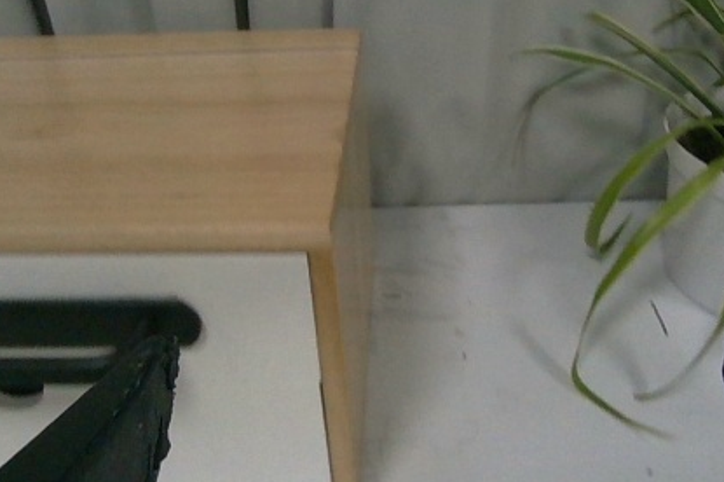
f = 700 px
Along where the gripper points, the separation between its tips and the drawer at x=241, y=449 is 6.9 inches.
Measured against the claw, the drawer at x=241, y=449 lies left.
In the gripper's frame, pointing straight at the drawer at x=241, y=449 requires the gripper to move down.
